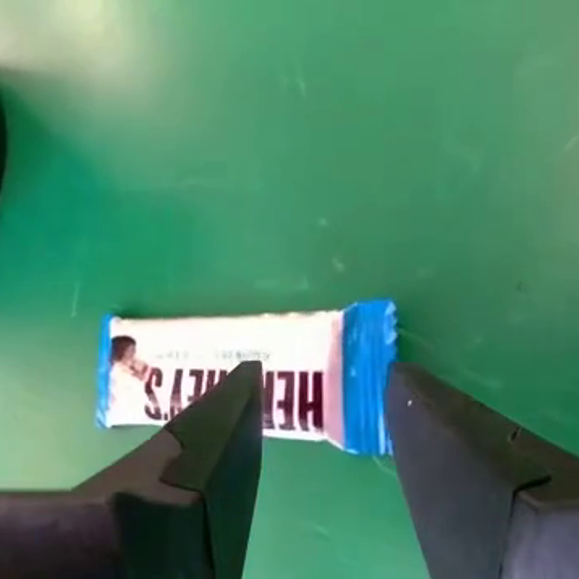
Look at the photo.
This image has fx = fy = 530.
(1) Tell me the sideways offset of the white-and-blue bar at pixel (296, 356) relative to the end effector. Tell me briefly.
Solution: For the white-and-blue bar at pixel (296, 356): 0.7 centimeters left.
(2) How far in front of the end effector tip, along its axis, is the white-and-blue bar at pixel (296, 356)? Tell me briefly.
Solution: Estimated 1.2 centimeters.
